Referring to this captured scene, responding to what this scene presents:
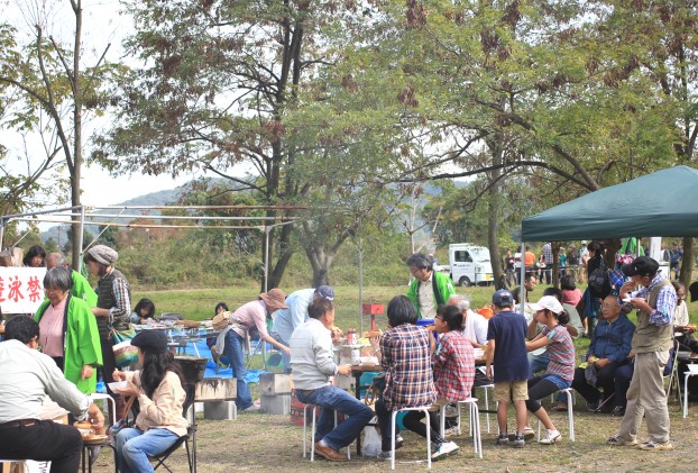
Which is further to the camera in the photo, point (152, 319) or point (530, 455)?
point (152, 319)

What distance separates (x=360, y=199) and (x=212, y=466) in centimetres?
656

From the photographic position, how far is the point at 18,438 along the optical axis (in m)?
5.29

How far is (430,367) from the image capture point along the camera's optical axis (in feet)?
23.6

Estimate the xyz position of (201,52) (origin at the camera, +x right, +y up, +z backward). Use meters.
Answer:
(-3.15, 3.92, -20.14)

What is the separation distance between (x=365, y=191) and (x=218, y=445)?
5.80 meters

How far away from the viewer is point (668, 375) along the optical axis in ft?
33.1

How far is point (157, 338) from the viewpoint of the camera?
19.6 ft

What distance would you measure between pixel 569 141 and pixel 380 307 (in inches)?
130

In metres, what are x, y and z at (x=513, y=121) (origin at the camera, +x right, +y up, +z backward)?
(2.22, 1.55, -12.79)

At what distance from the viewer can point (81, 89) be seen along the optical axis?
18.5 meters

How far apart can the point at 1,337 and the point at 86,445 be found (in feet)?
11.2

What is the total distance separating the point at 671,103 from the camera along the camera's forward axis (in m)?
13.4

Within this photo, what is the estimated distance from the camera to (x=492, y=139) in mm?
13734

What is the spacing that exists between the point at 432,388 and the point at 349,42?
1251 cm

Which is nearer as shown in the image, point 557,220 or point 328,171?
point 557,220

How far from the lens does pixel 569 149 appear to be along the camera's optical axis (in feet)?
41.9

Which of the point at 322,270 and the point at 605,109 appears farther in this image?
the point at 322,270

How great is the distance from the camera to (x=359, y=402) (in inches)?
292

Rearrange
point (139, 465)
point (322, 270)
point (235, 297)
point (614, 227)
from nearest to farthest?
1. point (139, 465)
2. point (614, 227)
3. point (322, 270)
4. point (235, 297)

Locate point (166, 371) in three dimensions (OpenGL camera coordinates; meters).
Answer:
(-1.15, -0.85, -5.97)

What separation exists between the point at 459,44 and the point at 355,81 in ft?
15.0

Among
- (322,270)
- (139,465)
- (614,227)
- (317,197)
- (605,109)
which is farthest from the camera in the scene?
(322,270)
